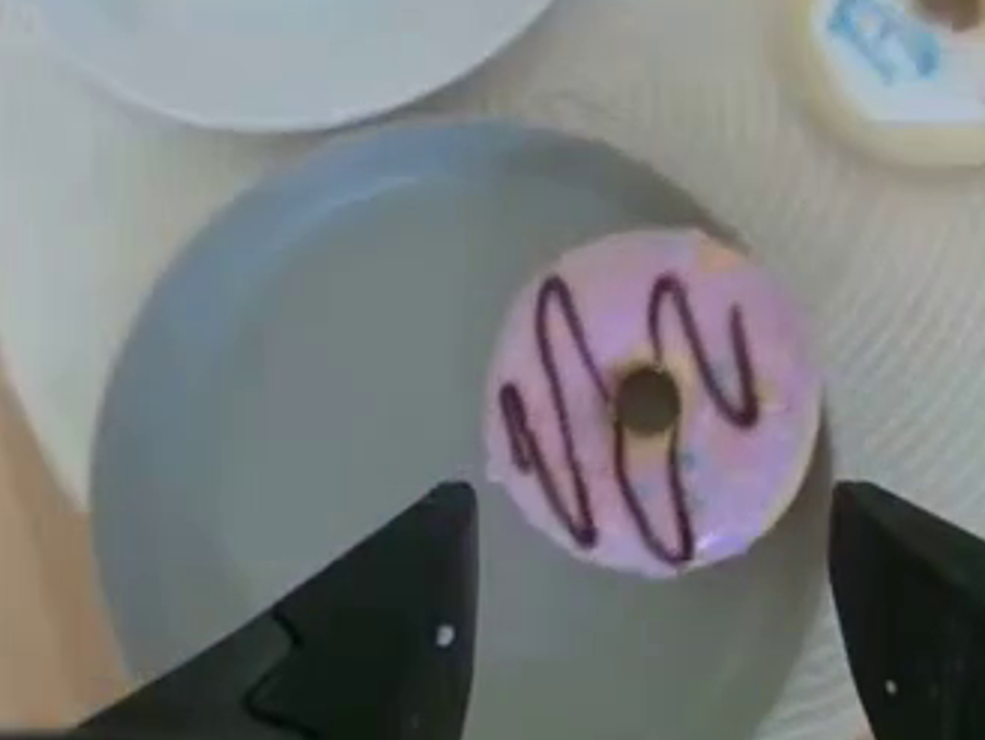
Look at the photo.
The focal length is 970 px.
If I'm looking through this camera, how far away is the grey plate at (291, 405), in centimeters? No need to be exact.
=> It's 26 cm away.
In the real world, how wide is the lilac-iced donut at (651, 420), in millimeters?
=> 63 mm wide.
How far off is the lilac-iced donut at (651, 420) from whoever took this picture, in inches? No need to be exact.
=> Estimated at 7 in.
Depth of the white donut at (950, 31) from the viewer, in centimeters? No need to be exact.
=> The depth is 24 cm.
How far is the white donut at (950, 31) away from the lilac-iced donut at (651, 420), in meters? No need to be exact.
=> Just about 0.14 m.
